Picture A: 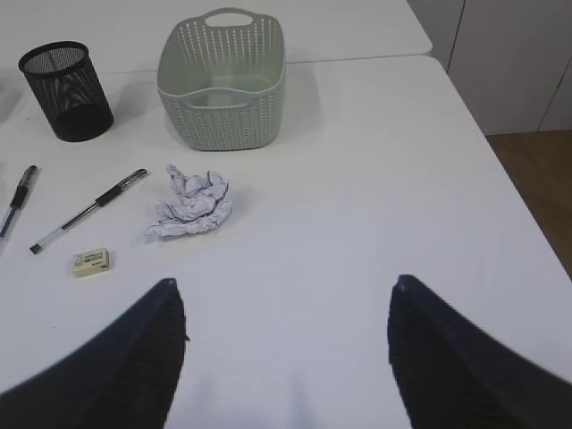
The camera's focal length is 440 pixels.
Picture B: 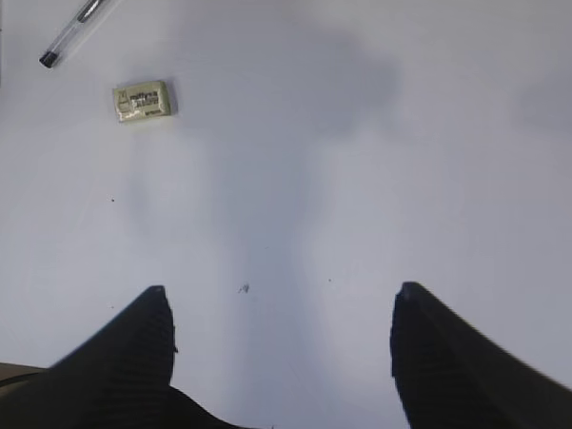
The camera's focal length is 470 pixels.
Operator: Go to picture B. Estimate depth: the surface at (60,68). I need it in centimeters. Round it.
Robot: 31cm
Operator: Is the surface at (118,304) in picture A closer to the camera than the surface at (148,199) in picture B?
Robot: nope
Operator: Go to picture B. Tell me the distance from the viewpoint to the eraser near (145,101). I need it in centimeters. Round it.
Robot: 29cm
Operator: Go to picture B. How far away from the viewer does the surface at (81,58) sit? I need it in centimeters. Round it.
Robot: 31cm
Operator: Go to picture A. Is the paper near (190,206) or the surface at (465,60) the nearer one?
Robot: the paper near (190,206)
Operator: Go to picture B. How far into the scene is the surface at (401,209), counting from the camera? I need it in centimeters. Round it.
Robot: 30cm
